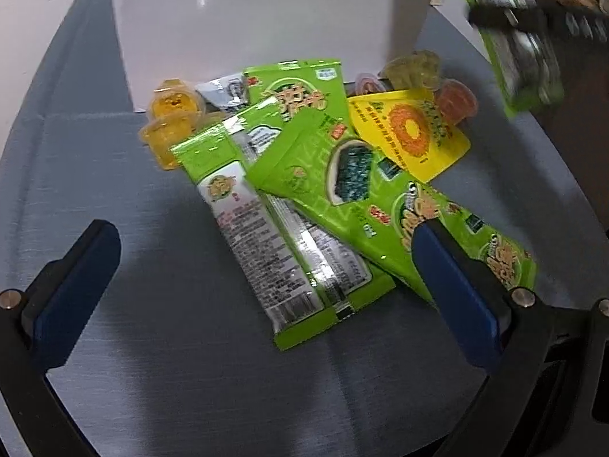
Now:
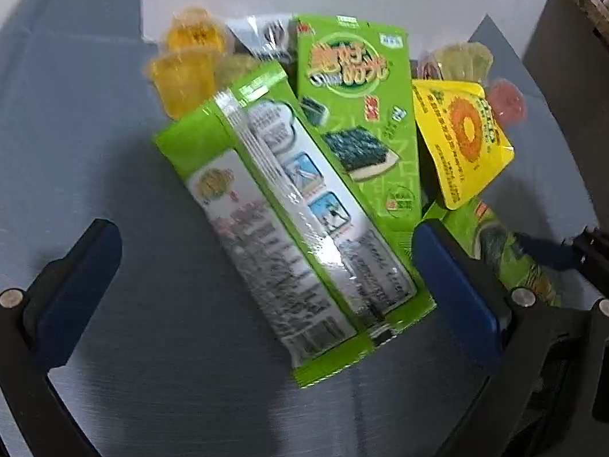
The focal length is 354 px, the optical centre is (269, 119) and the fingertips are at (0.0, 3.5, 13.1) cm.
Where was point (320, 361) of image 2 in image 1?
[296, 329]
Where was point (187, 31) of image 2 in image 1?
[166, 101]
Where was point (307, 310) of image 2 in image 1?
[288, 286]
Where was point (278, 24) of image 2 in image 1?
[237, 81]
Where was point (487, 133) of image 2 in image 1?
[436, 129]
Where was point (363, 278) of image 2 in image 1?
[331, 263]
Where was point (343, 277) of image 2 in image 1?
[315, 262]
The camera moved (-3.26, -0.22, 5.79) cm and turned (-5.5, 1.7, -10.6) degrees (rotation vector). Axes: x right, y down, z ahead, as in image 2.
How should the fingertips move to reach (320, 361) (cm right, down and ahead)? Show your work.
Match in image 1: (296, 329)
Lens distortion: too large to triangulate
Depth by eye ≈ 13.1 cm
Right of the camera ≈ 2.3 cm
Down from the camera ≈ 10.9 cm
From the fingertips = (right, down, depth) - fingertips = (2.3, 10.9, 13.1) - (0.0, 3.5, 13.1) = (2.3, 7.4, 0.0) cm
Would closing now pinch that exact spot? no
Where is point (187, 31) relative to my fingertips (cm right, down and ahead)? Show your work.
Match in image 1: (166, 101)
Lens distortion: small
Corrected for the turn = (166, 101) rotated by (5.5, -1.7, 10.6) degrees = (162, 46)
Disparity in x = 162 - 187 = -25 px
Pixels from centre = 162 - 269 = -107 px
Depth = (focal length * move right - pixels from centre * move ahead) / disparity = (354 * (-3.26) - (-107) * 5.79) / (-25) = (-1154.04 - (-619.53)) / (-25) = -534.51 / (-25) = 21.4 cm
Right of the camera ≈ -5.1 cm
Down from the camera ≈ -5.6 cm
From the fingertips = (right, down, depth) - fingertips = (-5.1, -5.6, 21.4) - (0.0, 3.5, 13.1) = (-5.1, -9.1, 8.3) cm
Would closing now pinch that exact spot? no
